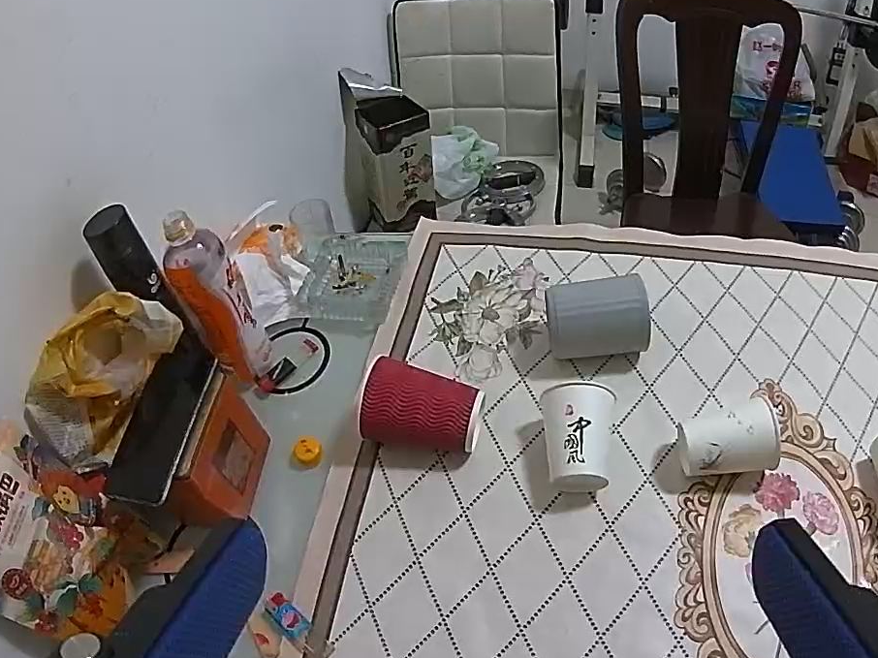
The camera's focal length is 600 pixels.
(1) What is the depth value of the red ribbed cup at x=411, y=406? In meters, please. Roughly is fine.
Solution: 0.55 meters.
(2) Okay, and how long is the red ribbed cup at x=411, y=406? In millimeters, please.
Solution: 114 millimeters.
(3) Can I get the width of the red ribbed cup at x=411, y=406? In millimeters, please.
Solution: 72 millimeters.
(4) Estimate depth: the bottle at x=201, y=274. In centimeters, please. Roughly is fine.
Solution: 54 centimeters.
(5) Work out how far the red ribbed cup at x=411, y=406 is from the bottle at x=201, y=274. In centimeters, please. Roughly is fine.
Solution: 25 centimeters.
